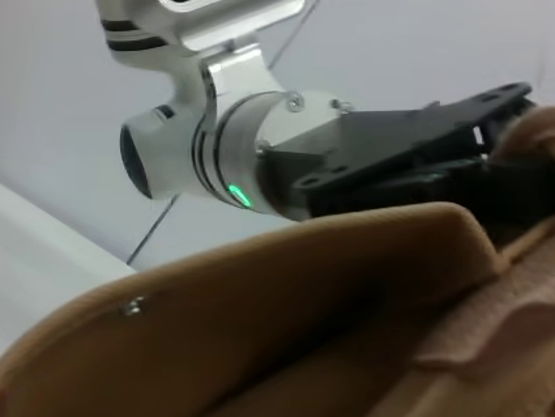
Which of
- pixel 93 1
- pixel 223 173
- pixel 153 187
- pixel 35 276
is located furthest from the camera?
pixel 93 1

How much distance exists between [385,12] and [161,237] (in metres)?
0.336

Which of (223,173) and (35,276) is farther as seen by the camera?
(35,276)

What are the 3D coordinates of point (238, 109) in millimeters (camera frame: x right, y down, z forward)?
(-17, -43, 339)

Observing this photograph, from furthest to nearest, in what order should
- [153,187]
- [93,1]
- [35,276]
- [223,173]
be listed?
[93,1]
[35,276]
[153,187]
[223,173]

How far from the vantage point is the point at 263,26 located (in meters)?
0.353

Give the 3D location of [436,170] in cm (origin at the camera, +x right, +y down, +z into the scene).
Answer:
(4.1, -1.0, 20.7)

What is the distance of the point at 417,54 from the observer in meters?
0.846

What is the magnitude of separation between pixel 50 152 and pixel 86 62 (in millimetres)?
101

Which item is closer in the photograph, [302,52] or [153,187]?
[153,187]

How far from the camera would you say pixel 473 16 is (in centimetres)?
84.3

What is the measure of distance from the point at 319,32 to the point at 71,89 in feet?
0.859

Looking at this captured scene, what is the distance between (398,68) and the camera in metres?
0.848

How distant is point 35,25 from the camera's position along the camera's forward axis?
2.543 feet

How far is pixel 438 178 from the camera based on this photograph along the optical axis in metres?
0.200

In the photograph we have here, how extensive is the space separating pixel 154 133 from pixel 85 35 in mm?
368

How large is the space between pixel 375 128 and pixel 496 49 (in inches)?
25.23

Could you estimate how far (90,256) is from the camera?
2.566ft

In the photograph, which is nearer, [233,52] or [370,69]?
[233,52]

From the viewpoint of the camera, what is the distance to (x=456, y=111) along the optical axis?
24.6cm

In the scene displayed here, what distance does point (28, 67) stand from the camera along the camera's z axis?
30.90 inches

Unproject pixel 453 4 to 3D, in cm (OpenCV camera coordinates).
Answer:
(18.2, -21.2, 83.7)

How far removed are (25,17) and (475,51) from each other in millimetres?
464
